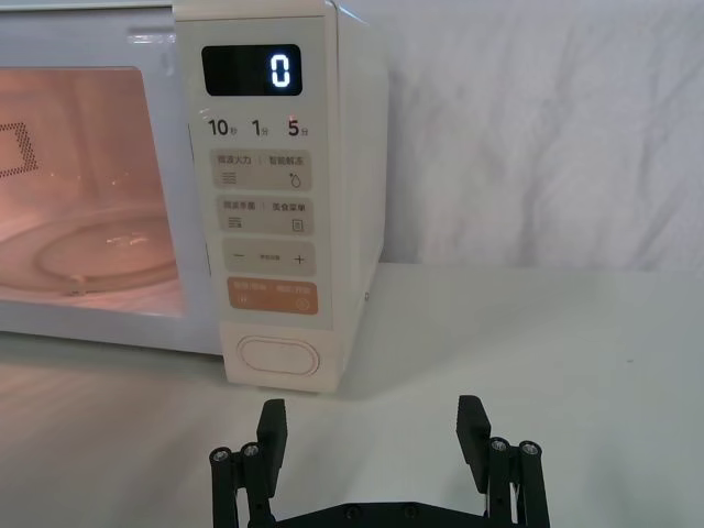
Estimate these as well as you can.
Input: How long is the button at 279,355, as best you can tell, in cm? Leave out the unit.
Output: 5.9
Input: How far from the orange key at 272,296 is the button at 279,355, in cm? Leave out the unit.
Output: 4.6
